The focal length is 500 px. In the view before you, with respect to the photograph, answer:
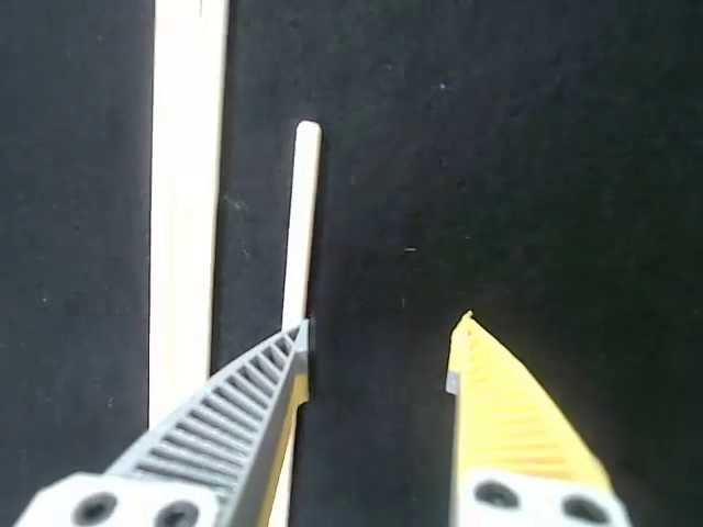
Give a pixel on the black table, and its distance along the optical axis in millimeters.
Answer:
[549, 166], 120 millimeters

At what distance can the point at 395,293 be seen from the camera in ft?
0.436

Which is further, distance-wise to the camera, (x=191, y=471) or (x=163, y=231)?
(x=163, y=231)

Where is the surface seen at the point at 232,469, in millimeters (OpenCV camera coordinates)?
(-18, 36, 84)

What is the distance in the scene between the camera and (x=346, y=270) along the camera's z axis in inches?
5.25

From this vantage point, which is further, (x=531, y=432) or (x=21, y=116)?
(x=21, y=116)

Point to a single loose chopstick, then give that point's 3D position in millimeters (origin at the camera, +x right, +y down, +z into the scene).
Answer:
(302, 221), at (-10, -10, 132)

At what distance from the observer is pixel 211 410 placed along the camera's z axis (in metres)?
0.099

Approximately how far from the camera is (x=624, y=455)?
13.2cm

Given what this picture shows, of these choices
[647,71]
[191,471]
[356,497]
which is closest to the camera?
[191,471]

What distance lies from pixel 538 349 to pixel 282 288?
7.0cm

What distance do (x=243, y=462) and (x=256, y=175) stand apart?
73 mm

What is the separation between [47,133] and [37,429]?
93 mm

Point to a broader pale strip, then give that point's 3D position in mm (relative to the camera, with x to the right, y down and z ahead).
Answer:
(188, 198), at (-41, -16, 135)

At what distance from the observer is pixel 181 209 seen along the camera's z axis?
0.136 metres

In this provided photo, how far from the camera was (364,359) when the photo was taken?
0.138m

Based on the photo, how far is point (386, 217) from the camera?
12.9cm

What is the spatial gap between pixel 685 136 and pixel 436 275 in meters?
0.065

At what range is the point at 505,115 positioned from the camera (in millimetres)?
119

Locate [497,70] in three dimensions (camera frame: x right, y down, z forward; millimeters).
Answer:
(37, -44, 118)
